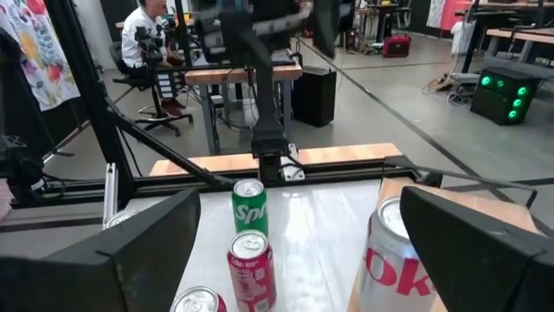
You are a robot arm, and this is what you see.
Q1. What lateral offset separates the edge can at [248, 190] from the gripper's fingertips? I need it in centimeters. Answer in JSON. Count right as positive.
A1. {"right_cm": -6.2}

Q2. What lateral offset separates the red Coca-Cola can at [199, 299] from the gripper's fingertips? I need it in centimeters. Answer in JSON. Count right as positive.
A2. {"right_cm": -10.1}

Q3. How far in the gripper's pointing direction does the red Coca-Cola can at [199, 299] lie beyond the fingertips? I need it in centimeters. Answer in JSON.
A3. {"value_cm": 14.8}

Q4. From what the wrist cam shows, up or down to be dead-on the red Coca-Cola can at [199, 299]? Answer in JSON.
A4. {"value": "down"}

Q5. How far forward is the edge can at [248, 190], measured from the fingertips along where the gripper points? I need it in centimeters. Answer in JSON.
A5. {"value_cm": 35.6}

